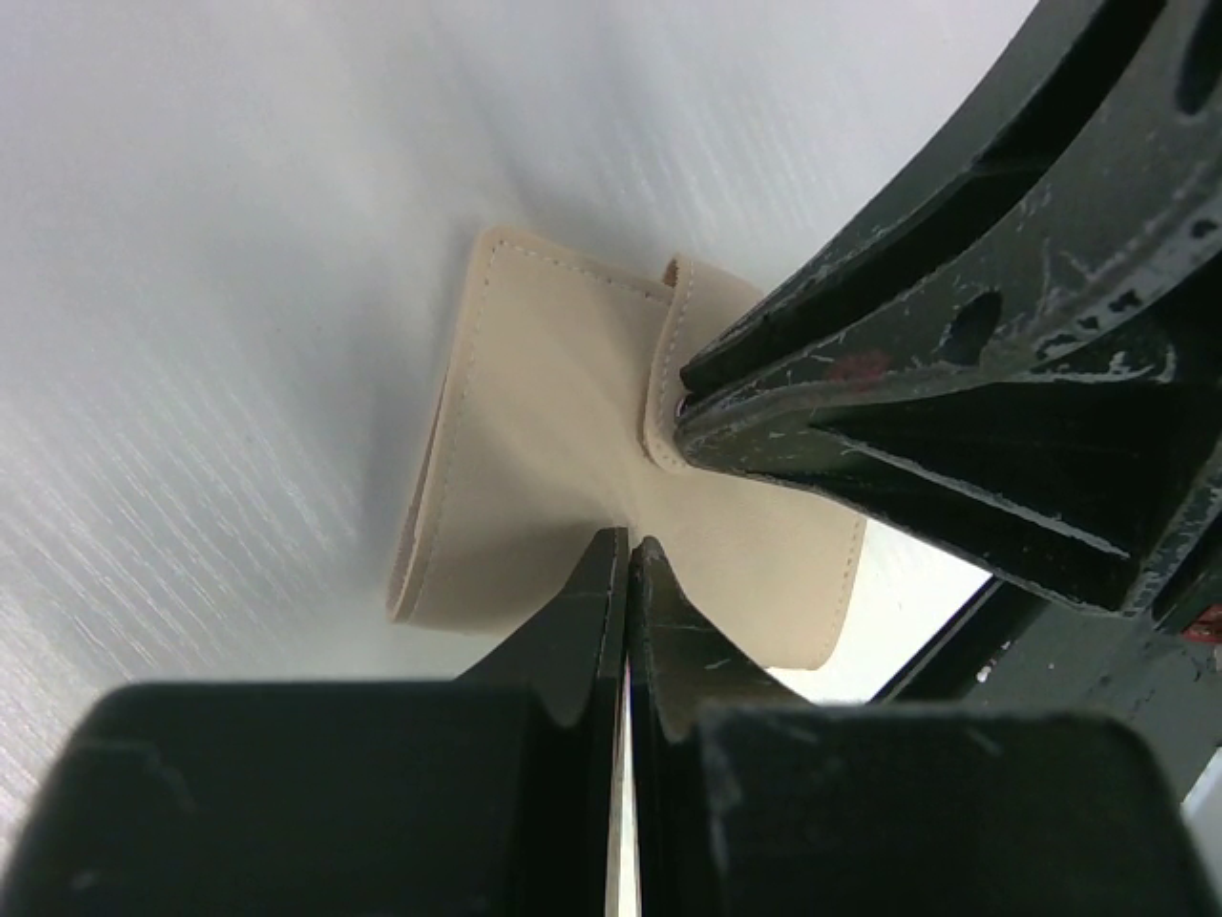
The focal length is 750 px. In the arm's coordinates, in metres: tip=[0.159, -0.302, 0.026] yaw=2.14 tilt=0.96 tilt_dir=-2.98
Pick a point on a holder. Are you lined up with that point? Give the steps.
Holder: pixel (535, 423)
Spot straight below the gripper: (592, 546)
Gap right in the image ≈ -0.018 m
Gap up in the image ≈ 0.026 m
Image right, in the arm's axes = (cos(yaw), sin(yaw)) = (cos(2.14), sin(2.14)) = (-0.539, 0.842)
Image up, in the arm's axes = (-sin(yaw), cos(yaw)) = (-0.842, -0.539)
Move = gap right × image right + gap up × image up = -0.018 × (-0.539, 0.842) + 0.026 × (-0.842, -0.539) = (-0.012, -0.029) m
New position = tip + move = (0.159, -0.302) + (-0.012, -0.029) = (0.147, -0.331) m
Length of the move = √((-0.012)² + (-0.029)²) = 0.031 m
Lined up (within 0.02 m)? 0.031 ≥ 0.02, so no
